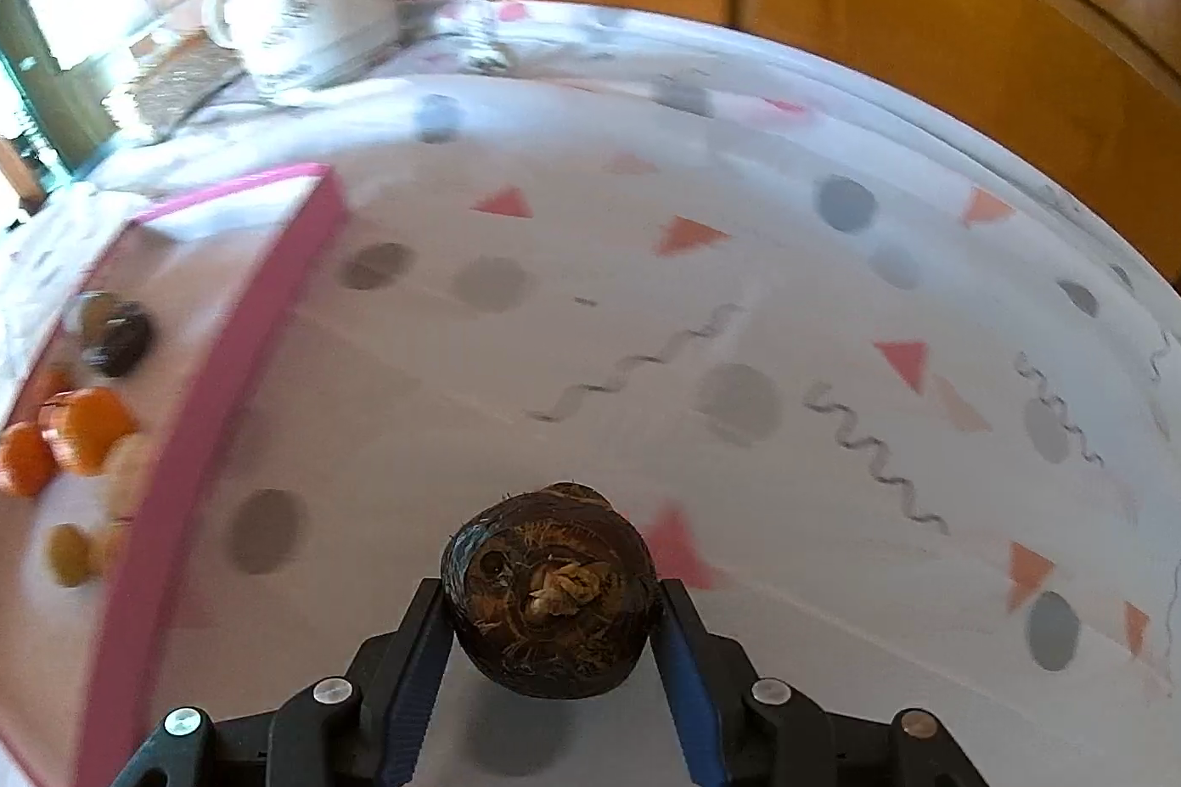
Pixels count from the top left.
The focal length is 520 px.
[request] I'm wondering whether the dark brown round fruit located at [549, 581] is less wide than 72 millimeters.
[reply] Yes.
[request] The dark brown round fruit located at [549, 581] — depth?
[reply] From the lens, the dark brown round fruit located at [549, 581] is about 10.1 centimeters away.
